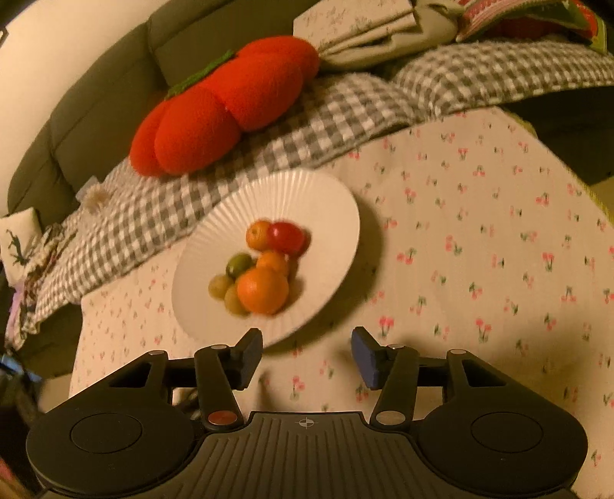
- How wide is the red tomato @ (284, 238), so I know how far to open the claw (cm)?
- about 3.7 centimetres
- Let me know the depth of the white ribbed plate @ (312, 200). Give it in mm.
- about 290 millimetres
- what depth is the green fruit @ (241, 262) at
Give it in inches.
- about 11.2 inches
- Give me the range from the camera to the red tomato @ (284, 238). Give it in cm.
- about 26.5 centimetres
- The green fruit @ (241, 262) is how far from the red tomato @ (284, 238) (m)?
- about 0.053 metres
